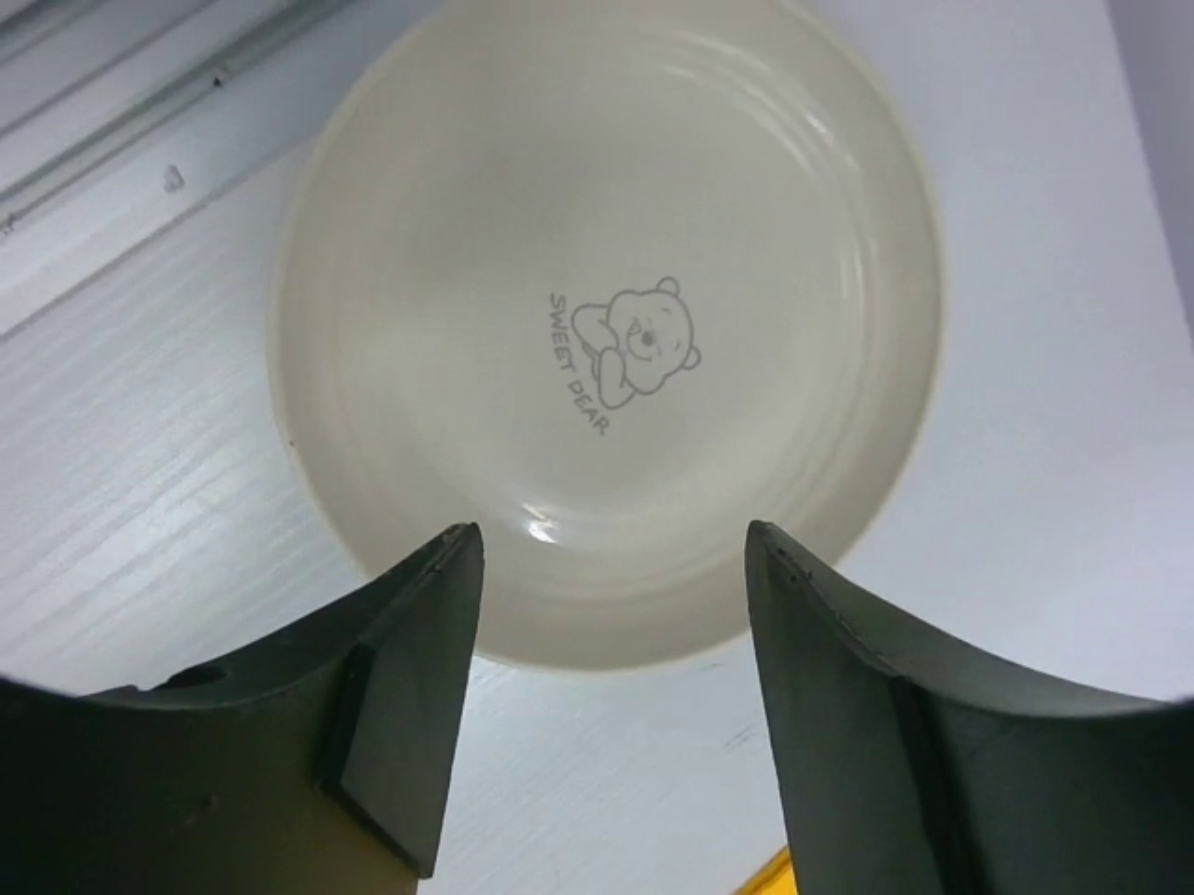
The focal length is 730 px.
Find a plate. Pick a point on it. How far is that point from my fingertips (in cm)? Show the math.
Where the fingertips would meet: pixel (611, 542), depth ≈ 14.9 cm
Plate: pixel (607, 280), depth ≈ 22.7 cm
Forward = object depth - fingertip depth = 22.7 - 14.9 = 7.8 cm
Right of the fingertips ≈ -0.1 cm
Down from the fingertips ≈ -7.1 cm
Total distance = √(forward² + right² + down²) = √(7.8² + (-0.1)² + (-7.1)²) = 10.5 cm
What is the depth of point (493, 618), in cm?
23.9
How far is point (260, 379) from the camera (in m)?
0.20
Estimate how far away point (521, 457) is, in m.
0.23
